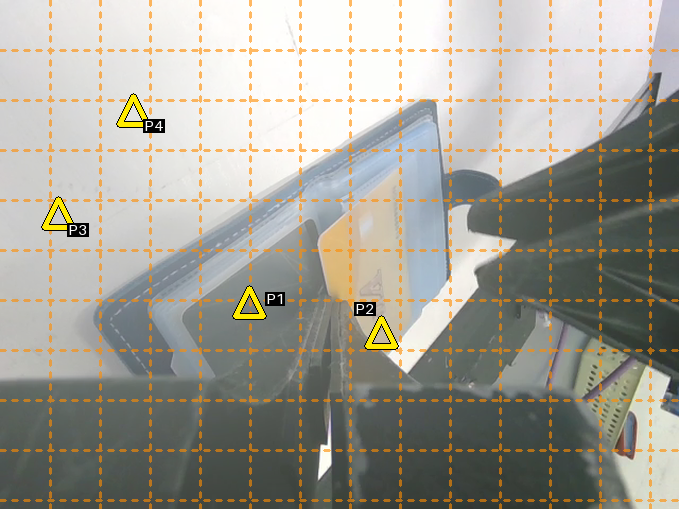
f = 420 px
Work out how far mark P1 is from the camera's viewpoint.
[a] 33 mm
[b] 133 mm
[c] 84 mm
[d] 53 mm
[b]
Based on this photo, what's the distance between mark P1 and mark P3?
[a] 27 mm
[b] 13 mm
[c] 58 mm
[c]
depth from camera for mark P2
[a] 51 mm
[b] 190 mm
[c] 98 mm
[b]
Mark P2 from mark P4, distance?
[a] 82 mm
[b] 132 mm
[b]
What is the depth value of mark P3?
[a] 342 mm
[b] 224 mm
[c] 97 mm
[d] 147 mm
[c]
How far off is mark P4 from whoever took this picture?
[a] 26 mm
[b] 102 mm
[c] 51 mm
[b]
